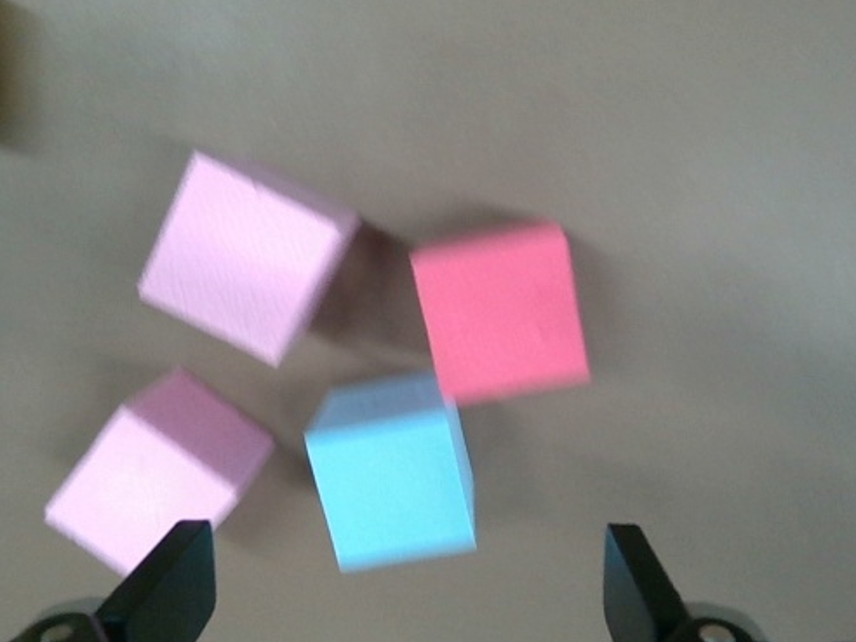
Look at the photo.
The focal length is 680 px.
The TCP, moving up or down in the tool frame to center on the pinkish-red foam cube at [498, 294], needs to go 58mm up.
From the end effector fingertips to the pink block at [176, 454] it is 156mm.
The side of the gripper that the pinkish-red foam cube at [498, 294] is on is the right.
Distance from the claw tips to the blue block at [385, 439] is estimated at 111mm.
